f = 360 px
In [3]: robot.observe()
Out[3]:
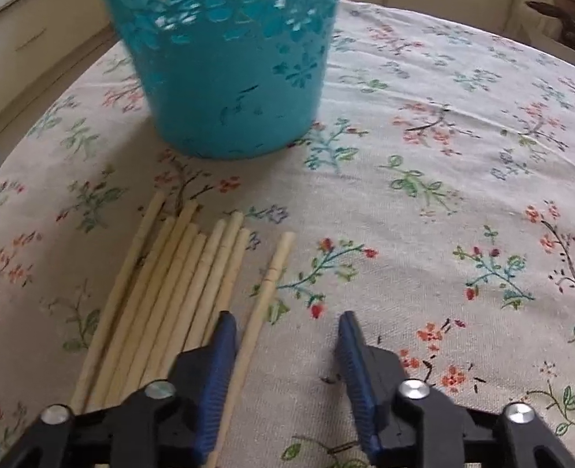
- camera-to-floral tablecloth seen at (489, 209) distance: 16.0 cm.
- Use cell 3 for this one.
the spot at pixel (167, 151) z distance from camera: 18.5 cm.
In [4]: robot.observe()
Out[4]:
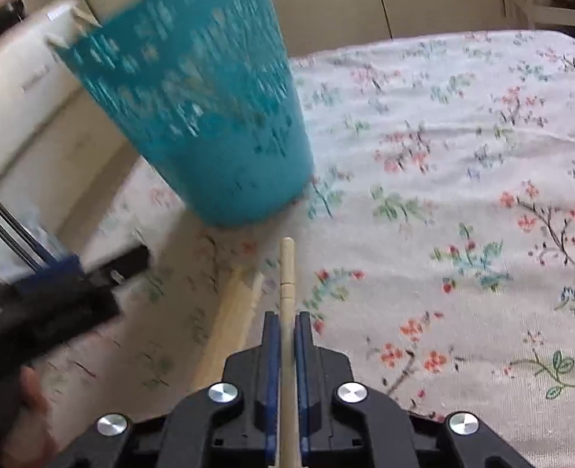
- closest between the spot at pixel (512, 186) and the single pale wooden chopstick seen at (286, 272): The single pale wooden chopstick seen at (286, 272).
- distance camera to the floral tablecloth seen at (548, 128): 19.4 cm.
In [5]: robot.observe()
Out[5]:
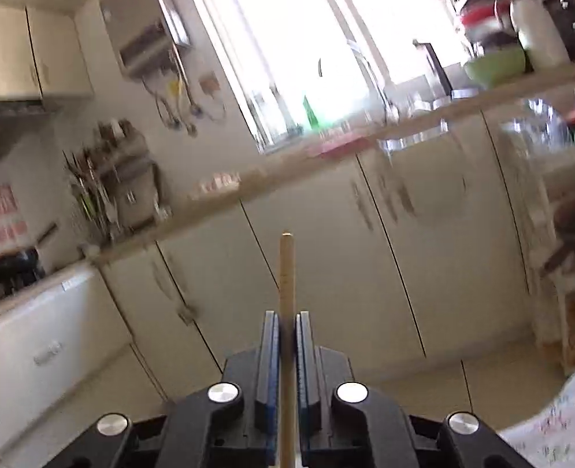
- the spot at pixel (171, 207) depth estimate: 167.3 cm.
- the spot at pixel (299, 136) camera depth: 152.7 cm.
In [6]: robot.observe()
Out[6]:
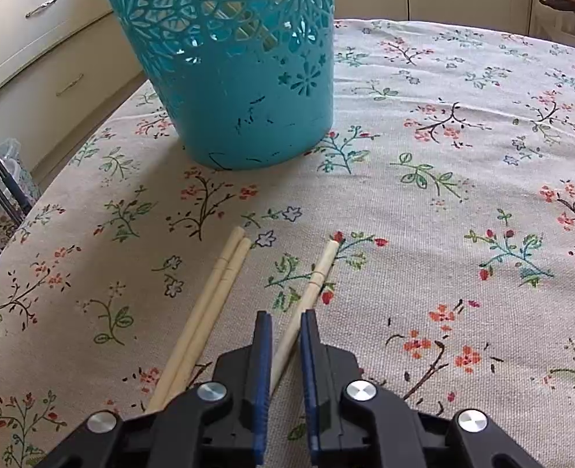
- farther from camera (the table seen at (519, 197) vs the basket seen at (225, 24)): The table.
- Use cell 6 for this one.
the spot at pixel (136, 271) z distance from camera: 16.2 cm.
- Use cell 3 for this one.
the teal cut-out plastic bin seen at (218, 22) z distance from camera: 11.4 cm.
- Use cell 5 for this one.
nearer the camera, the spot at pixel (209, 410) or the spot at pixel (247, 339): The spot at pixel (209, 410).
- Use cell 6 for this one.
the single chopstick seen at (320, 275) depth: 14.3 cm.
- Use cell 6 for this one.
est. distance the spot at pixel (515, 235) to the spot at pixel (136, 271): 17.9 cm.
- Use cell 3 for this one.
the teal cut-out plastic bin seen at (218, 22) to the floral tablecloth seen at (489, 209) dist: 15.1 cm.
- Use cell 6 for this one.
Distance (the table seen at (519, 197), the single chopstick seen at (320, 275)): 10.9 cm.
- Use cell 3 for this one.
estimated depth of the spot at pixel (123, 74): 23.3 cm.
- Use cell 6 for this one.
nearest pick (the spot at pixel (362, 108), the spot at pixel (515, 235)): The spot at pixel (515, 235).
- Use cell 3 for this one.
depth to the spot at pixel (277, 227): 15.5 cm.
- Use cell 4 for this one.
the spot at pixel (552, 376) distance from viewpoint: 10.9 cm.
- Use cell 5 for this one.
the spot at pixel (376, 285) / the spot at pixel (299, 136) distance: 80.3 cm.
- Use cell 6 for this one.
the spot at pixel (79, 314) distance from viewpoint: 14.8 cm.
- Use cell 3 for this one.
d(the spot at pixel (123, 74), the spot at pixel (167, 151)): 10.9 cm.
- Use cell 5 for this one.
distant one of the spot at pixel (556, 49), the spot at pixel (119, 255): The spot at pixel (119, 255).
